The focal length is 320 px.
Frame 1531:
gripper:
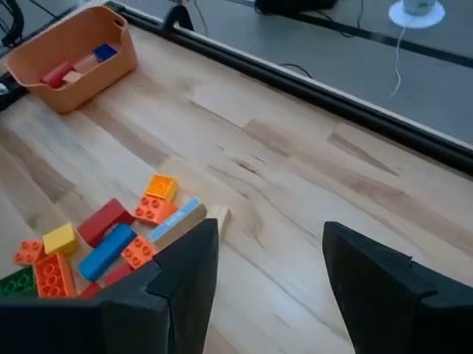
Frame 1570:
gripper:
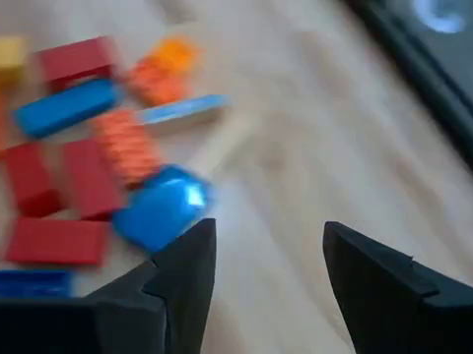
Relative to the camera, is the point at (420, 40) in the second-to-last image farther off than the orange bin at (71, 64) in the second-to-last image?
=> yes
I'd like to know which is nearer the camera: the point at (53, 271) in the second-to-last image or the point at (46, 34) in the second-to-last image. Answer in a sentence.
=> The point at (53, 271) in the second-to-last image is in front.
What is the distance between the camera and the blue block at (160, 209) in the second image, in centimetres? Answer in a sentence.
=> The camera is 23.6 centimetres from the blue block at (160, 209) in the second image.
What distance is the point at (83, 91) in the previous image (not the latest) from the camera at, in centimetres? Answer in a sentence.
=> It's about 56.5 centimetres away.
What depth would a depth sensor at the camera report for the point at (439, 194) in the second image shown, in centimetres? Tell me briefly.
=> Maybe 33.7 centimetres.
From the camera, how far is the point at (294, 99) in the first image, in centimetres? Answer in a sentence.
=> Its depth is about 49.7 centimetres.
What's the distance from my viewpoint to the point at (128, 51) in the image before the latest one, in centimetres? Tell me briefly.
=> 57.9 centimetres from the camera.
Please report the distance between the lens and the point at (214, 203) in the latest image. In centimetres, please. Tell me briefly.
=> Close to 28.0 centimetres.
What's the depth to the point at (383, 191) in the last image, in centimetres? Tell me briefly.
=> Looks like 32.2 centimetres.
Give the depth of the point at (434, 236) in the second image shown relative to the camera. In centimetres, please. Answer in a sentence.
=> It's 31.7 centimetres away.
